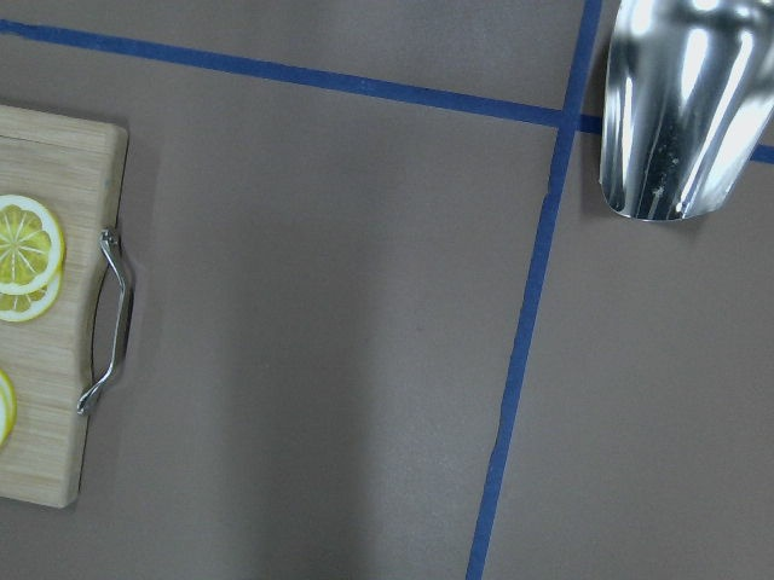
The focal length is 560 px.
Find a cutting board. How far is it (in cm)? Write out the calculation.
Pixel: (63, 162)
Endpoints: (63, 117), (63, 505)
Span in the image = 505 - 117 = 388 px
Real span ~ 24.2 cm
Depth = focal length * real span / span in the image = 560 * 24.2 / 388 = 34.9 cm
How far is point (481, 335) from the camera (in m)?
0.34
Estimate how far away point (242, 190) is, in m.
0.34
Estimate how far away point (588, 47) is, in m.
0.33
